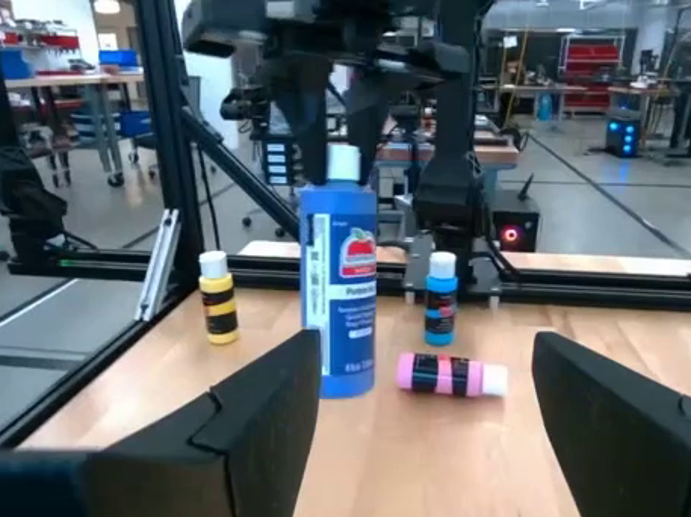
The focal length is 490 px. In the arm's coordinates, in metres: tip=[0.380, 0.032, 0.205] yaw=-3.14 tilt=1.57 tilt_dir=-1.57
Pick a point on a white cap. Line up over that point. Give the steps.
White cap: pixel (212, 257)
Where the gripper would land: below the picture
Gap right in the picture ≈ -0.195 m
Gap up in the picture ≈ 0.387 m
Picture right, in the arm's axes = (cos(yaw), sin(yaw)) = (cos(-3.14), sin(-3.14)) = (-1.000, -0.002)
Picture up, in the arm's axes = (-sin(yaw), cos(yaw)) = (0.002, -1.000)
Move = gap right × picture right + gap up × picture up = -0.195 × (-1.000, -0.002) + 0.387 × (0.002, -1.000) = (0.196, -0.387) m
Target = tip + move = (0.380, 0.032) + (0.196, -0.387) = (0.576, -0.355) m
Length of the move = √(0.196² + (-0.387)²) = 0.434 m
Lined up to begin with (within 0.02 m)? 0.434 ≥ 0.02, so no
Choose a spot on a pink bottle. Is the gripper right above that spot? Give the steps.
Pink bottle: pixel (443, 375)
Where the gripper would land: below the picture
Gap right in the picture ≈ 0.038 m
Gap up in the picture ≈ 0.286 m
Picture right, in the arm's axes = (cos(yaw), sin(yaw)) = (cos(-3.14), sin(-3.14)) = (-1.000, -0.002)
Picture up, in the arm's axes = (-sin(yaw), cos(yaw)) = (0.002, -1.000)
Move = gap right × picture right + gap up × picture up = 0.038 × (-1.000, -0.002) + 0.286 × (0.002, -1.000) = (-0.037, -0.286) m
Target = tip + move = (0.380, 0.032) + (-0.037, -0.286) = (0.343, -0.254) m
Length of the move = √((-0.037)² + (-0.286)²) = 0.288 m
Lined up (within 0.02 m)? 0.288 ≥ 0.02, so no
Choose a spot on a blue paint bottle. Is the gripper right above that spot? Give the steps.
Blue paint bottle: pixel (339, 204)
Where the gripper would land: below the picture
Gap right in the picture ≈ -0.041 m
Gap up in the picture ≈ 0.197 m
Picture right, in the arm's axes = (cos(yaw), sin(yaw)) = (cos(-3.14), sin(-3.14)) = (-1.000, -0.002)
Picture up, in the arm's axes = (-sin(yaw), cos(yaw)) = (0.002, -1.000)
Move = gap right × picture right + gap up × picture up = -0.041 × (-1.000, -0.002) + 0.197 × (0.002, -1.000) = (0.041, -0.197) m
Target = tip + move = (0.380, 0.032) + (0.041, -0.197) = (0.421, -0.165) m
Length of the move = √(0.041² + (-0.197)²) = 0.201 m
Lined up (within 0.02 m)? 0.201 ≥ 0.02, so no
